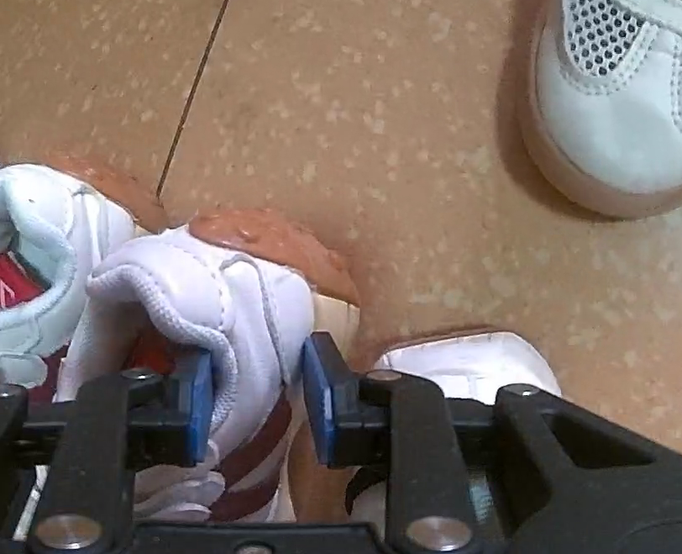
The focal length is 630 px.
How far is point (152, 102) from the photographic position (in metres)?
0.226

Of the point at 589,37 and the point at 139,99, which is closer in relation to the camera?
the point at 589,37

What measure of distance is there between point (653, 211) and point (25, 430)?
6.46 inches

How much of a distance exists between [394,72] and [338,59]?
0.020 meters

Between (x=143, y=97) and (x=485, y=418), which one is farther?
(x=143, y=97)

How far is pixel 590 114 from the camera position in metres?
0.147

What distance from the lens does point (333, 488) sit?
206 mm

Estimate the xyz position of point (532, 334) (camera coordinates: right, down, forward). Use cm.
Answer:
(5.9, 1.8, 18.6)

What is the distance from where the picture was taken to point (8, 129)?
0.824ft

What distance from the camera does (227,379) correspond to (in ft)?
0.424

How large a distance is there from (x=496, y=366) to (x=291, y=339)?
0.059 m

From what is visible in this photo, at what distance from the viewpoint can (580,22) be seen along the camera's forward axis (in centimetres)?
14.5

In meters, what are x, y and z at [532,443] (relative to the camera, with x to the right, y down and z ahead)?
(0.026, 0.022, 0.078)

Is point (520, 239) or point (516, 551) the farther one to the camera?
point (520, 239)

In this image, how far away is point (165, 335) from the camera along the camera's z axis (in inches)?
5.02

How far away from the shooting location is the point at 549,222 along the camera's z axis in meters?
0.184

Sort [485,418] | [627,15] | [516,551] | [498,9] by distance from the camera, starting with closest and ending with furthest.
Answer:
1. [516,551]
2. [485,418]
3. [627,15]
4. [498,9]

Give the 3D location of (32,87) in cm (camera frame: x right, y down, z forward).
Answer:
(-13.7, -8.4, 24.6)

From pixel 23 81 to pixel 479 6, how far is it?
0.659 ft

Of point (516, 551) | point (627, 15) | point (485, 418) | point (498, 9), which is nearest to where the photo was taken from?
point (516, 551)

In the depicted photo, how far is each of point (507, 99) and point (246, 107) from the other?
91mm

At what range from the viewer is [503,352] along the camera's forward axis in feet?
0.562

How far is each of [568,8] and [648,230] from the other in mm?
71
